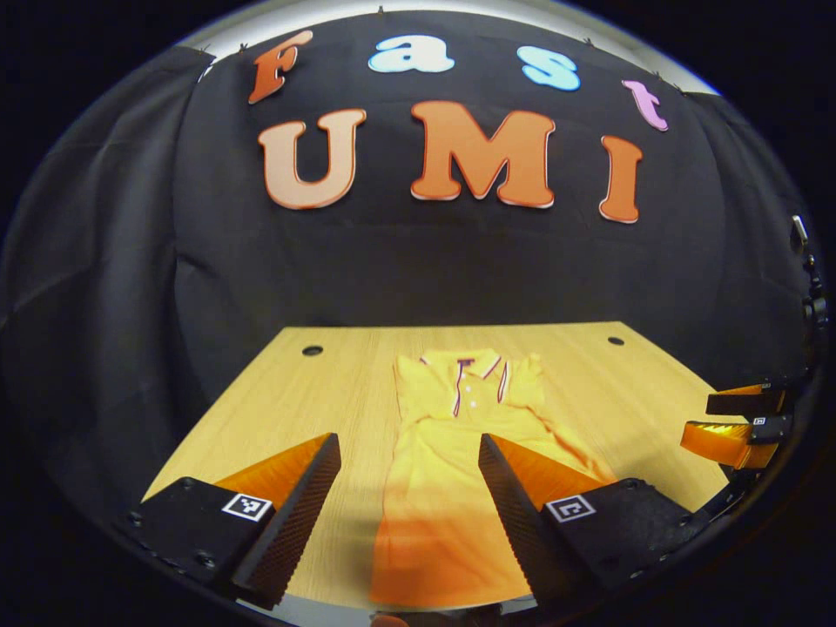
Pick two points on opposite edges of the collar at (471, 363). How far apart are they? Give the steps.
Real size ≈ 16.2 cm
Opposite edges: (426, 363), (501, 363)
Size in the image = 501 - 426 = 75 px
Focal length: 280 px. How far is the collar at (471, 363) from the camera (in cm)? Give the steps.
Depth = focal length * real size / size in the image = 280 * 16.2 / 75 = 60.5 cm
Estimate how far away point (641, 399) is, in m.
0.37
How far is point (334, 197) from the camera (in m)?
0.63
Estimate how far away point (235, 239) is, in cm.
66.2
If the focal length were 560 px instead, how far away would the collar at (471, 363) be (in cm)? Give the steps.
Depth = focal length * real size / size in the image = 560 * 16.2 / 75 = 121.0 cm
